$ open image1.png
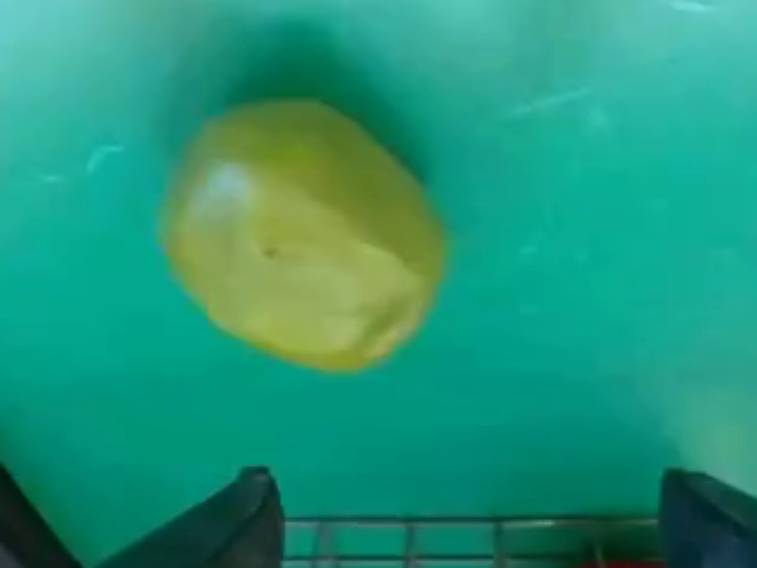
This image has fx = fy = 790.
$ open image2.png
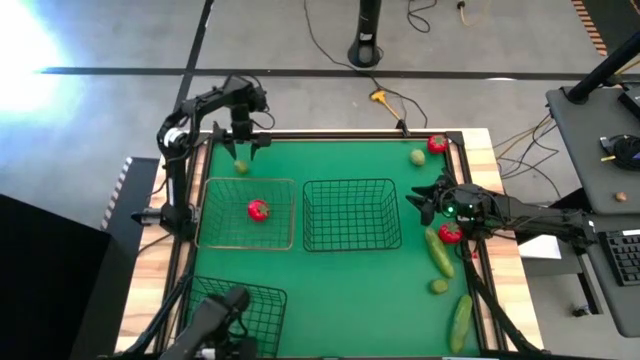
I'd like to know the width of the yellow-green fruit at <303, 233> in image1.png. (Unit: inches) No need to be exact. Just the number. 2
